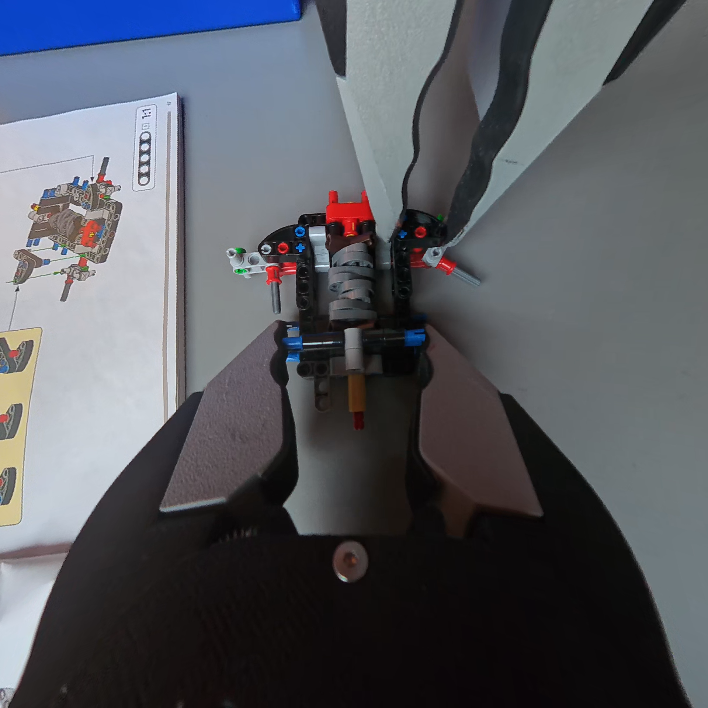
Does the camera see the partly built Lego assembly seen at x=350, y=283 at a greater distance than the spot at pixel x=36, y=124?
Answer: No
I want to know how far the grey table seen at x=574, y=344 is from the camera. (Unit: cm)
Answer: About 14.6 cm.
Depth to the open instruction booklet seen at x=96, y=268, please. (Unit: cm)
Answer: Depth: 17.1 cm.
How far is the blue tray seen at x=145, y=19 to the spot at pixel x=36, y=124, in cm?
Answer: ~10.0 cm
